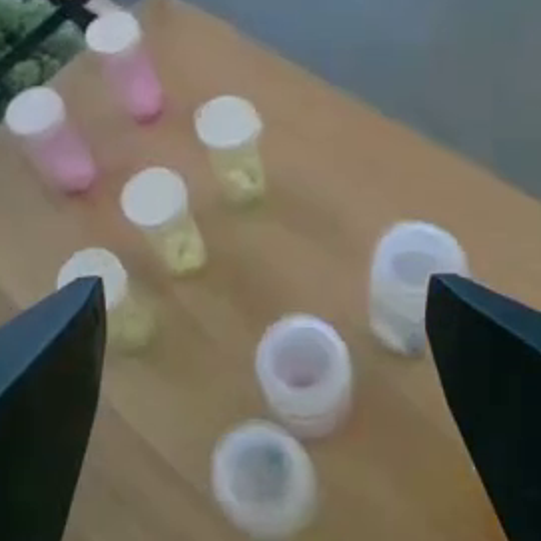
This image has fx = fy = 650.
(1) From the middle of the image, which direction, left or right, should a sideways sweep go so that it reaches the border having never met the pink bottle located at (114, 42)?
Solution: Right
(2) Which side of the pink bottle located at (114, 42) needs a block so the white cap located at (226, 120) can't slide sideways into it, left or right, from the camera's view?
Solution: Right
